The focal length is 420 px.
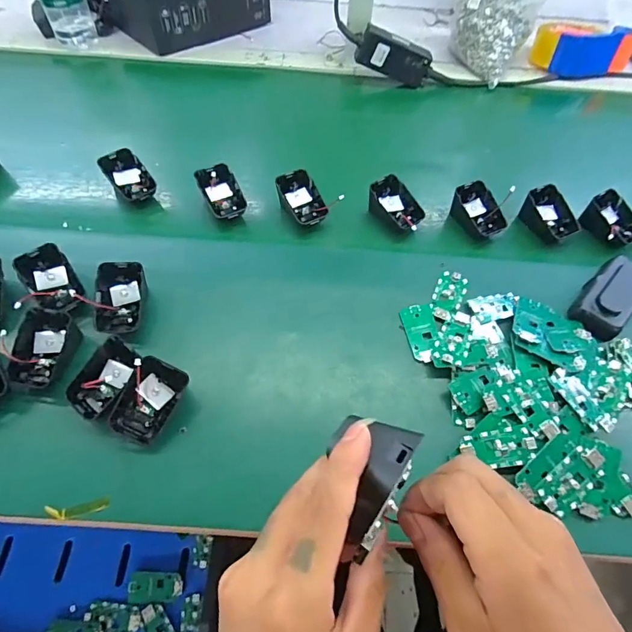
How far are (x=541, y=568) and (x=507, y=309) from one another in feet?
1.02

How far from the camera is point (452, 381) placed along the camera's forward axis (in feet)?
1.31

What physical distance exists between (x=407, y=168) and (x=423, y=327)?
473 mm

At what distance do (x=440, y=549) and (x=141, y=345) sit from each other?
322mm

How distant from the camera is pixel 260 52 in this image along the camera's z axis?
2.454 feet

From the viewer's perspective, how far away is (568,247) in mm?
525

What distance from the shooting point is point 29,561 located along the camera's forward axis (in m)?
0.51

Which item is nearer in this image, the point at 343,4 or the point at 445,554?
the point at 445,554

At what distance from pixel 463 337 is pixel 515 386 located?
0.216ft

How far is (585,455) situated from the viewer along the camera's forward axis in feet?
1.18

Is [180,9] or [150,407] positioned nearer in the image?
[150,407]

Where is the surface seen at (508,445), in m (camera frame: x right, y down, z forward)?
(0.167, 0.112, 0.366)

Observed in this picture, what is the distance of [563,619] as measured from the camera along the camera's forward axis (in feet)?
0.54

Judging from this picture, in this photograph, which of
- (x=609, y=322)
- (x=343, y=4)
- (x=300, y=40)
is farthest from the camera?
(x=300, y=40)

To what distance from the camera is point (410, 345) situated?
0.43 meters

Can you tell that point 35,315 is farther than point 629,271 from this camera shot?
No

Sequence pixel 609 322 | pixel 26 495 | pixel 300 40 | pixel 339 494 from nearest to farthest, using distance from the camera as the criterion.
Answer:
pixel 339 494
pixel 26 495
pixel 609 322
pixel 300 40

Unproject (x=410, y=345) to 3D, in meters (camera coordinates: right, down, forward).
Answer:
(0.095, 0.030, 0.427)

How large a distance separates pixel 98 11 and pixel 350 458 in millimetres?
911

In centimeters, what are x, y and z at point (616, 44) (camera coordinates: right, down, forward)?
(50.4, -45.5, 71.0)

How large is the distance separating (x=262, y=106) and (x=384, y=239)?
0.49m

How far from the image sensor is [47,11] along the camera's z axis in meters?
0.68

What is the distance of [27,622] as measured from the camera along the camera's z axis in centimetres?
47.9
